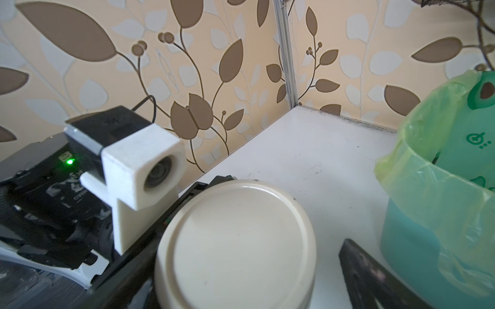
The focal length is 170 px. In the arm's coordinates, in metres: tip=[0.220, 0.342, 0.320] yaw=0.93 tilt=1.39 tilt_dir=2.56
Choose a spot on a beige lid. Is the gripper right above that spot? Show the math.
Beige lid: pixel (235, 240)
Spot straight below the gripper: (252, 249)
Offset right in the image ≈ -0.005 m
Offset up in the image ≈ -0.001 m
Image right, in the arm's axes = (cos(yaw), sin(yaw)) = (cos(0.93), sin(0.93)) = (0.598, 0.802)
Image up, in the arm's axes = (-sin(yaw), cos(yaw)) = (-0.802, 0.598)
Move = offset right · image right + offset up · image up = -0.005 · (0.598, 0.802) + (-0.001) · (-0.802, 0.598) = (-0.002, -0.005) m
New position = tip + move = (0.220, 0.342) + (-0.002, -0.005) = (0.218, 0.337) m
Length of the move = √((-0.002)² + (-0.005)²) = 0.005 m
Lined up (within 0.02 m)? 0.005 < 0.02, so yes
